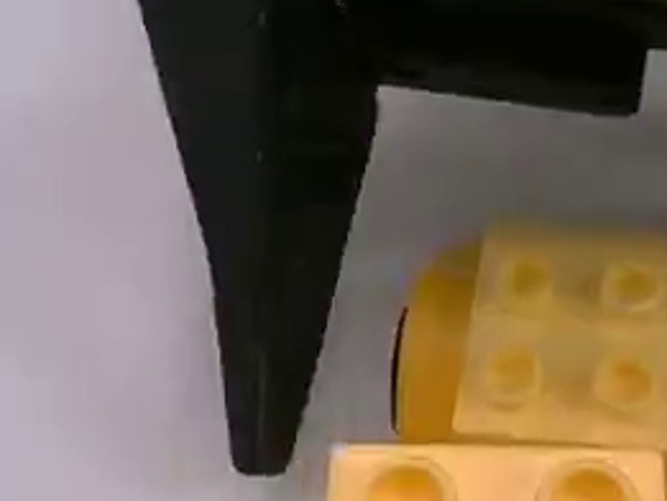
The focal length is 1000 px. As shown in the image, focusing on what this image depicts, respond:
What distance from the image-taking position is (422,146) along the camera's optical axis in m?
0.224

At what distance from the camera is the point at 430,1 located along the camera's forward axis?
16.3cm

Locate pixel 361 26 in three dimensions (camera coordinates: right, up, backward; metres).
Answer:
(0.005, 0.037, -0.171)

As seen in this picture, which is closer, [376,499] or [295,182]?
[376,499]

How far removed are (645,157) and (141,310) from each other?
11.1 centimetres

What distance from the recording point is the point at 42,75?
0.260 metres

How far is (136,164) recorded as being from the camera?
23.6cm

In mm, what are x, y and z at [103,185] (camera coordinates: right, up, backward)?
(-50, 14, -234)

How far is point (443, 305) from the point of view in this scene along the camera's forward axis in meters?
0.157

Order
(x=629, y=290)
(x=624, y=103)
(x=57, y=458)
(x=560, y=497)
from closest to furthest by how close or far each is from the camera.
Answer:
(x=560, y=497)
(x=629, y=290)
(x=624, y=103)
(x=57, y=458)

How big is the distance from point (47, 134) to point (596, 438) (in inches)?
6.35

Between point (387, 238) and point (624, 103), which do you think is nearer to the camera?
point (624, 103)

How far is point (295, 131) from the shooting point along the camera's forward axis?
14.9 centimetres

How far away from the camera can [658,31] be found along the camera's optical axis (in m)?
0.146

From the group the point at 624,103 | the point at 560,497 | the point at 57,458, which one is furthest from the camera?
the point at 57,458

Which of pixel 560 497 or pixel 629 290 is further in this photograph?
pixel 629 290

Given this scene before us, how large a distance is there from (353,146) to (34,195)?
0.091 metres

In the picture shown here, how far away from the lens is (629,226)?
0.201m

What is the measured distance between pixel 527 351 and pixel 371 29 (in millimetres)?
63

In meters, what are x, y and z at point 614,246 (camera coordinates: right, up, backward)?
(0.043, 0.001, -0.150)

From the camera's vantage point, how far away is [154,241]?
221 mm

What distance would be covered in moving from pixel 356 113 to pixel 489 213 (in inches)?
1.82
